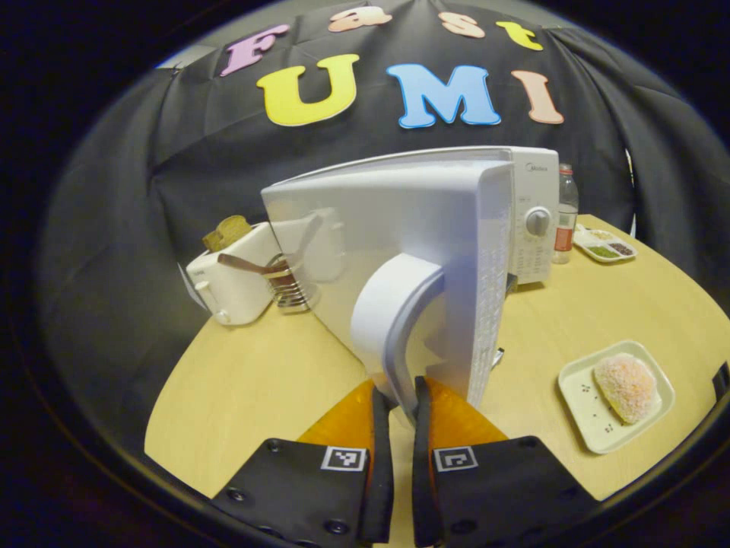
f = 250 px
which of the small plate at [584, 399] and the microwave door at [401, 243] does the camera see from farther away
Answer in a sentence.
For the small plate at [584, 399] versus the microwave door at [401, 243], the deeper object is the small plate.
Of the spot at pixel [316, 282] and the spot at pixel [401, 126], which one is farther from the camera? Answer in a sentence.
As for the spot at pixel [401, 126] and the spot at pixel [316, 282], the farther away is the spot at pixel [401, 126].
What distance is there between the small plate at [584, 399] and the microwave door at [401, 243]? Answer in a sentence.
Measured in 3D, the distance from the small plate at [584, 399] to the microwave door at [401, 243] is 0.287 m.
Using depth, how far is the spot at pixel [405, 246] from the spot at pixel [503, 402]? Answer in a sentence.
The straight-line distance between the spot at pixel [405, 246] and the spot at pixel [503, 402] is 0.233 m.
Less than 0.2 m between the lens and the spot at pixel [337, 346]?
No
the camera and the spot at pixel [547, 177] more than 0.1 m apart?
Yes
For the spot at pixel [405, 246] and the spot at pixel [503, 402], whose distance to the camera is larger? Answer in a sentence.
Comparing how far the spot at pixel [405, 246] and the spot at pixel [503, 402] are from the camera, the farther is the spot at pixel [503, 402].
